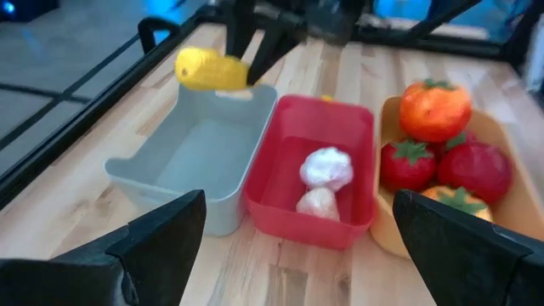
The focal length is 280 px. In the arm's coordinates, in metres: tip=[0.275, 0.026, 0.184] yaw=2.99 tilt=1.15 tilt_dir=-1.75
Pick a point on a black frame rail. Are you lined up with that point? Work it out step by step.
Black frame rail: pixel (15, 178)
Spot straight below the gripper: below the image
Error right in the image ≈ -0.312 m
Error up in the image ≈ 0.150 m
Image right, in the arm's axes = (cos(yaw), sin(yaw)) = (cos(2.99), sin(2.99)) = (-0.989, 0.151)
Image up, in the arm's axes = (-sin(yaw), cos(yaw)) = (-0.151, -0.989)
Move = error right · image right + error up · image up = -0.312 · (-0.989, 0.151) + 0.150 · (-0.151, -0.989) = (0.286, -0.195) m
New position = tip + move = (0.275, 0.026) + (0.286, -0.195) = (0.561, -0.169) m
Distance to move = √(0.286² + (-0.195)²) = 0.346 m
Lined up (within 0.02 m)? 0.346 ≥ 0.02, so no
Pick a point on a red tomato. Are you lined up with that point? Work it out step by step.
Red tomato: pixel (474, 167)
Spot straight below the gripper: below the image
Error right in the image ≈ 0.195 m
Error up in the image ≈ 0.123 m
Image right, in the arm's axes = (cos(yaw), sin(yaw)) = (cos(2.99), sin(2.99)) = (-0.989, 0.151)
Image up, in the arm's axes = (-sin(yaw), cos(yaw)) = (-0.151, -0.989)
Move = error right · image right + error up · image up = 0.195 · (-0.989, 0.151) + 0.123 · (-0.151, -0.989) = (-0.211, -0.092) m
New position = tip + move = (0.275, 0.026) + (-0.211, -0.092) = (0.064, -0.066) m
Distance to move = √((-0.211)² + (-0.092)²) = 0.230 m
Lined up (within 0.02 m)? 0.230 ≥ 0.02, so no
